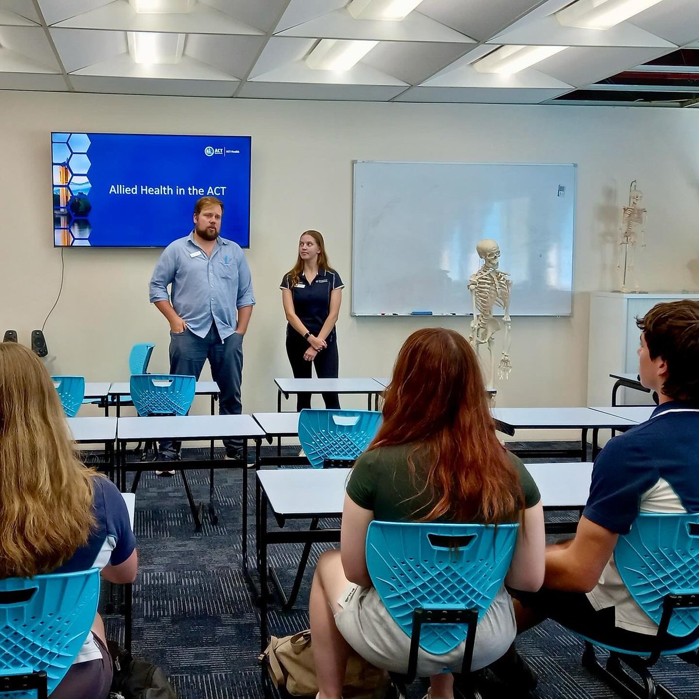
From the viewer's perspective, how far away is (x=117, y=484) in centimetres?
428

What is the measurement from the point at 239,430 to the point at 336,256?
3.18 m

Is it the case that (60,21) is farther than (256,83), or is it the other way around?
(256,83)

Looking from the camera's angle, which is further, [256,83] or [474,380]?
[256,83]

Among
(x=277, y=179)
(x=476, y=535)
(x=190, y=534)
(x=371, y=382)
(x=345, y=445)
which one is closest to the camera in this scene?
(x=476, y=535)

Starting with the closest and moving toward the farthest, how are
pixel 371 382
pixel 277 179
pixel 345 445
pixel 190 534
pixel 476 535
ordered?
pixel 476 535, pixel 345 445, pixel 190 534, pixel 371 382, pixel 277 179

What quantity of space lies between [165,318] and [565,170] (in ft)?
11.2

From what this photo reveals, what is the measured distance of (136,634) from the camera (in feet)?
9.63

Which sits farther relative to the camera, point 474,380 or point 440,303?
point 440,303

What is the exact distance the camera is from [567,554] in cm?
192

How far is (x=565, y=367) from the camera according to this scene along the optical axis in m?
6.75

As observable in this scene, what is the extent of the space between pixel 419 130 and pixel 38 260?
3.07 metres

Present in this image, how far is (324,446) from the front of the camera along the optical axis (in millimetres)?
3281

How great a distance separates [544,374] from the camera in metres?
6.72

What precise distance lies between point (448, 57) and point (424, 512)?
3917 mm

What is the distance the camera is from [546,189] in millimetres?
6492

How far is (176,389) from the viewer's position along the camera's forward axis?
4258mm

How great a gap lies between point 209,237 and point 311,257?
32.7 inches

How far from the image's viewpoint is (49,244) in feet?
19.5

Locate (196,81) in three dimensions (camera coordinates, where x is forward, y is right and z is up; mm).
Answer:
(5492, -1050, 1831)

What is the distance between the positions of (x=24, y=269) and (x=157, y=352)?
3.71 feet

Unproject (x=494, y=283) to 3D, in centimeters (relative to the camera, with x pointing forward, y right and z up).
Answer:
(491, 89, 40)

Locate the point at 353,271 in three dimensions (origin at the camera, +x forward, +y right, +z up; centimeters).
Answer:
(633, 3, 62)
